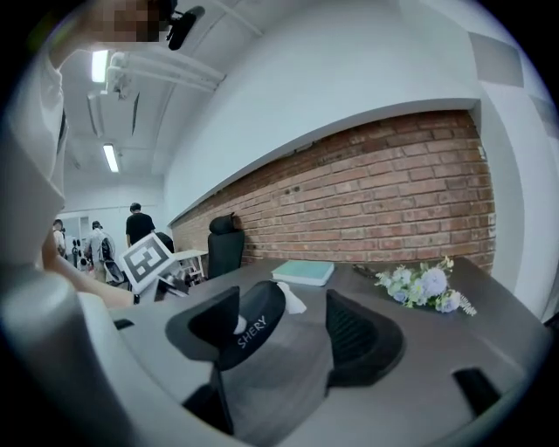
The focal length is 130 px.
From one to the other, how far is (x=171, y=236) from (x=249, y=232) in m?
3.856

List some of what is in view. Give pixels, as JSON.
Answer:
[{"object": "case", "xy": [255, 326]}]

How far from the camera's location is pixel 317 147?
669 mm

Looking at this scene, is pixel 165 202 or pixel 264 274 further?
pixel 165 202

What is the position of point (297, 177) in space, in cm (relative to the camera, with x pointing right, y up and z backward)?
(9.9, 28.3, -76.6)

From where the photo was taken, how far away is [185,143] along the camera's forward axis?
1.712m

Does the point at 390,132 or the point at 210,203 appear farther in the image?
the point at 210,203

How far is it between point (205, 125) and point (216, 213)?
1099 mm

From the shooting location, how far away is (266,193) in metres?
0.920

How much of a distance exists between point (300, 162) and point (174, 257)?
77.4cm

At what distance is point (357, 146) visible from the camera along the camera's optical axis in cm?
54.6

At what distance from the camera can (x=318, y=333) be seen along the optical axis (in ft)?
0.806

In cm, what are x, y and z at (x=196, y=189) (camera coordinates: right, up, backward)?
(-104.3, 43.5, -142.6)

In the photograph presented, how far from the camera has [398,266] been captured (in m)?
0.437

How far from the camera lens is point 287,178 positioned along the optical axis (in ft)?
2.646

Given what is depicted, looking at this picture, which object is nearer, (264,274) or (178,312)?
(178,312)

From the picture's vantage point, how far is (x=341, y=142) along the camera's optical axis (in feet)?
1.940

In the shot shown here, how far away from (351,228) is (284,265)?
38.9cm
